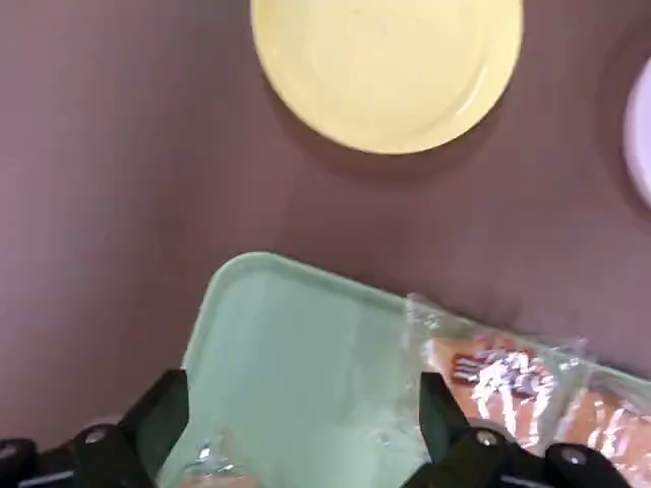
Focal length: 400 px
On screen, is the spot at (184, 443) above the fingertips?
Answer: no
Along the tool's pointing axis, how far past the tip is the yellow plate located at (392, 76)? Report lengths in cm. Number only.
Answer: 14.6
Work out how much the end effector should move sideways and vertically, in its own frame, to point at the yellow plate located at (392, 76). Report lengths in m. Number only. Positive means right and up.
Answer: [+0.052, +0.157]
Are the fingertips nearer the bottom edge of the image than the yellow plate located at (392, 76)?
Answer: yes
